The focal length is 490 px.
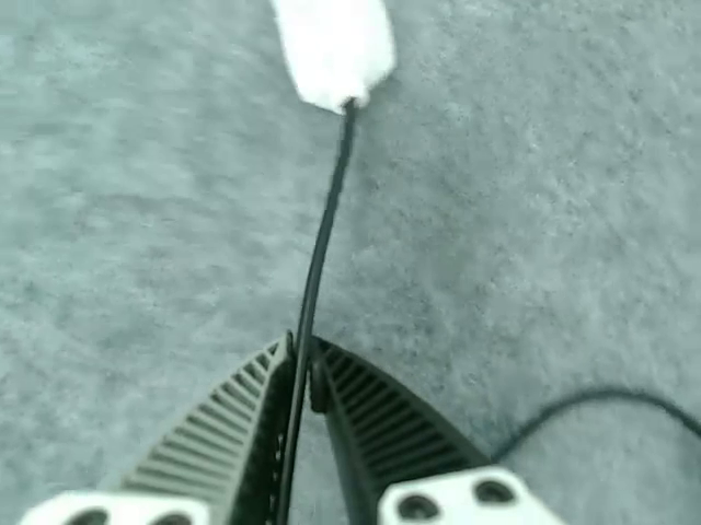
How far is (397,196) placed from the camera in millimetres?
182

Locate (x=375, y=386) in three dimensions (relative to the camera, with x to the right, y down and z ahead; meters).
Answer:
(0.005, 0.025, 0.099)

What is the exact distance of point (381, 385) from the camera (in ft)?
0.326

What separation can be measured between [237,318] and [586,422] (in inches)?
5.44

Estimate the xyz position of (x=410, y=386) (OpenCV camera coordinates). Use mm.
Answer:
(22, 43, 173)

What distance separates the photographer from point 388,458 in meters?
0.081

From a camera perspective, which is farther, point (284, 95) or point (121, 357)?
point (284, 95)

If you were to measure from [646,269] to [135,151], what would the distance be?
0.669 ft

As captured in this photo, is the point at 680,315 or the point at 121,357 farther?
the point at 680,315

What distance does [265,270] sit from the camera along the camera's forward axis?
164 mm

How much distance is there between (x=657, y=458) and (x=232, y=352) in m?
0.173

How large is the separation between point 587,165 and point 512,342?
0.084 meters

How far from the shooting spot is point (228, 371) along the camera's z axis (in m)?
0.156

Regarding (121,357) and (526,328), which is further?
(526,328)

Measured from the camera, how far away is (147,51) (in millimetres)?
163

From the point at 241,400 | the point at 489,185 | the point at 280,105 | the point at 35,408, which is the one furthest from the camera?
the point at 489,185

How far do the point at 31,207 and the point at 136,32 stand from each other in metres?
0.066

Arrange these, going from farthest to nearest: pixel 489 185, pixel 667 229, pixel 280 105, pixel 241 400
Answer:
pixel 667 229
pixel 489 185
pixel 280 105
pixel 241 400

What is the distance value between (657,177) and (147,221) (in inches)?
8.30

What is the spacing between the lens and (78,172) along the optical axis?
0.499ft

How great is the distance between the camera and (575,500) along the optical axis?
18.5cm

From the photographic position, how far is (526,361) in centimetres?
18.7

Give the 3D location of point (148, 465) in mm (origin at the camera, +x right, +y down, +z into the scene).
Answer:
(-32, 32, 79)
